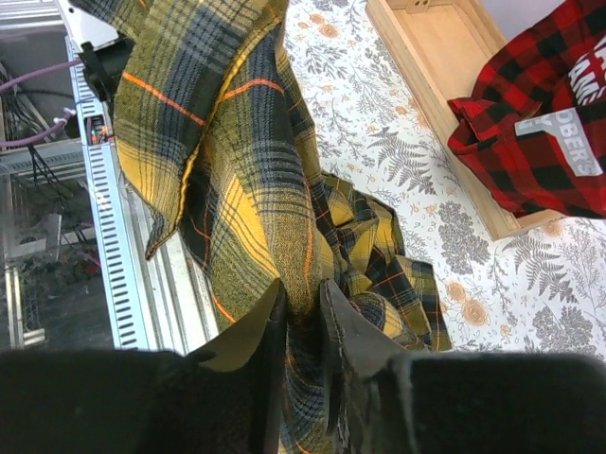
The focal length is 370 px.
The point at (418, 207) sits 62.5 centimeters from the camera.
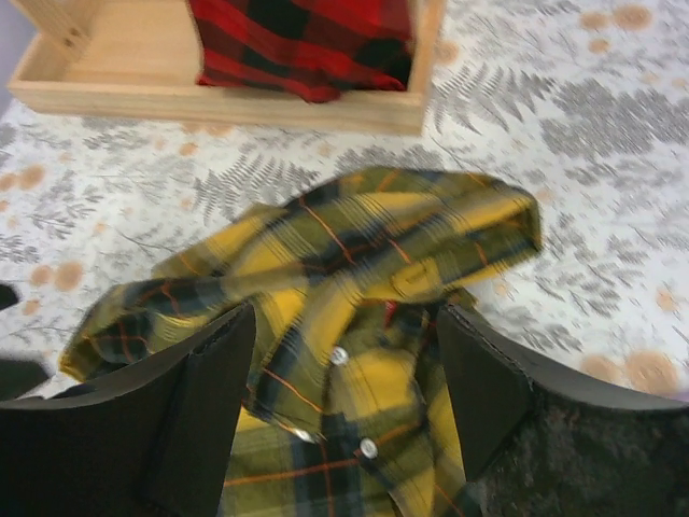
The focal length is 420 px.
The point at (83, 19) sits 64.5 centimeters from the camera.
